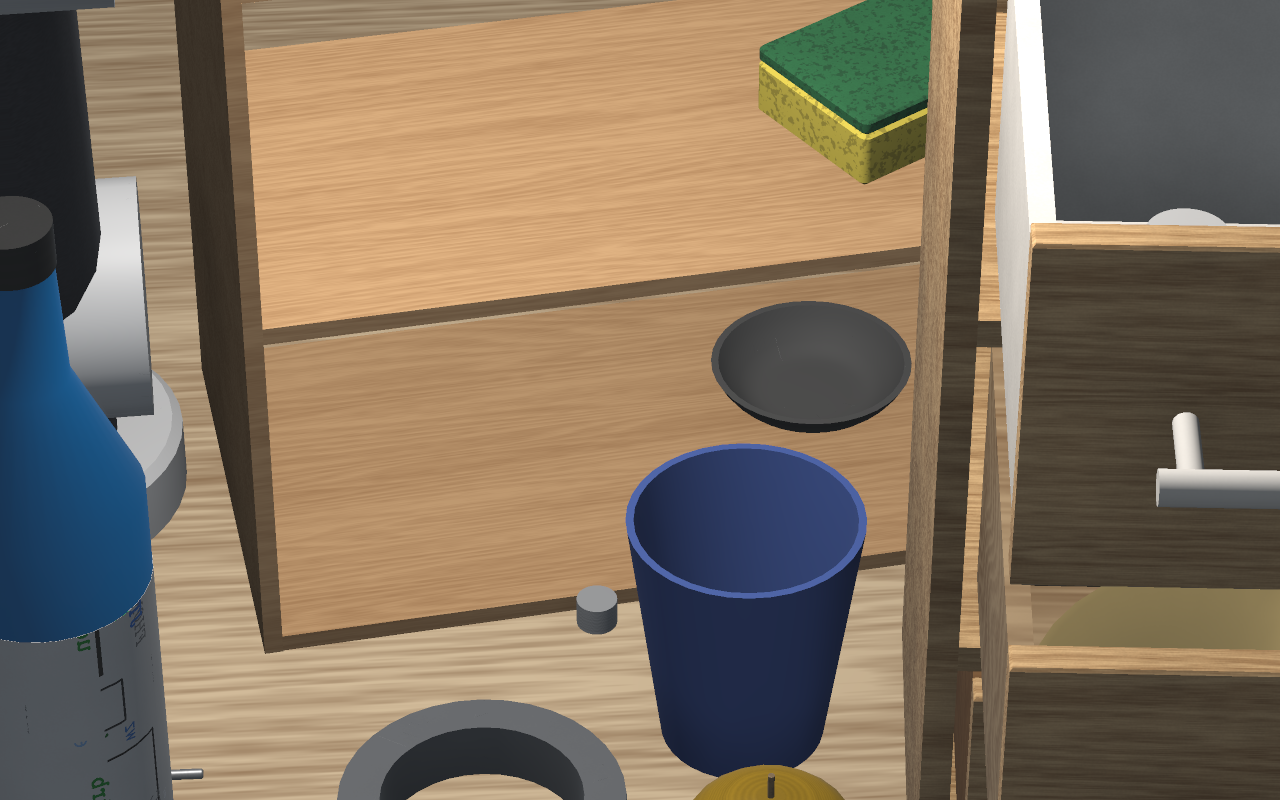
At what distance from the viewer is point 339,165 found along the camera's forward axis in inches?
69.36

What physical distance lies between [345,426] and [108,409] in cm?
12.8

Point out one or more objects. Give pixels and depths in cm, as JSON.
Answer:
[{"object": "cap", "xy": [597, 610], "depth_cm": 177.9}]

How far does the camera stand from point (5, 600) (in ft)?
5.07

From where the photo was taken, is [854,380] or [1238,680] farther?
[854,380]

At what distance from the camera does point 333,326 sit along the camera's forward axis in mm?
1686

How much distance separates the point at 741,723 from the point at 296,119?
303 millimetres

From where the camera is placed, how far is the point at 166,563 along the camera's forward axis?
71.63 inches

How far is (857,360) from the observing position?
190.2 cm

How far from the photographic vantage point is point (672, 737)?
67.89 inches

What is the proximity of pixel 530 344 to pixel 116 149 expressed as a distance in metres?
0.24

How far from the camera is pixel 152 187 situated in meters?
2.02

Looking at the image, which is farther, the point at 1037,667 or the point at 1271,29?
the point at 1271,29

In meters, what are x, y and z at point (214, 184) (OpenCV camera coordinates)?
(-0.162, -0.082, 1.721)

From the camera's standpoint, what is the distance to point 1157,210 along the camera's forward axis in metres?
1.50

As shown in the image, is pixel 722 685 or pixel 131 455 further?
pixel 722 685

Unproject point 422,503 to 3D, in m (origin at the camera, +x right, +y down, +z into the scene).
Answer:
(-0.088, 0.042, 1.838)

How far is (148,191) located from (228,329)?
0.29 meters
